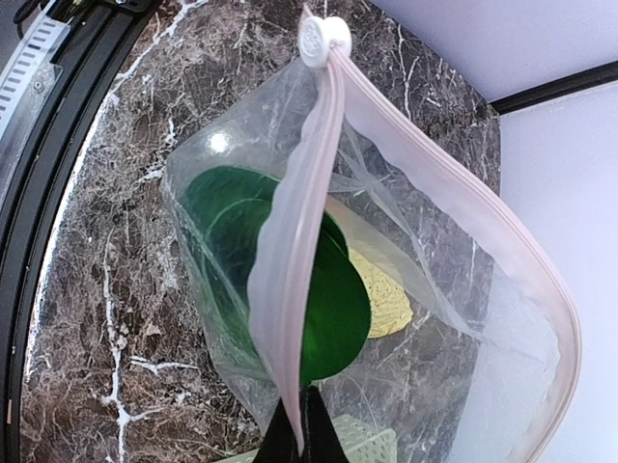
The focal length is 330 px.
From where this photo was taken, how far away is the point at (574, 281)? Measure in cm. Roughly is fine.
46 centimetres
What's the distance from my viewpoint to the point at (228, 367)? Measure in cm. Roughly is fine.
32 centimetres
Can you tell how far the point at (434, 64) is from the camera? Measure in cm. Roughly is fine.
55 centimetres
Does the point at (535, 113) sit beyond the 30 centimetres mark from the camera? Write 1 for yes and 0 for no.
1
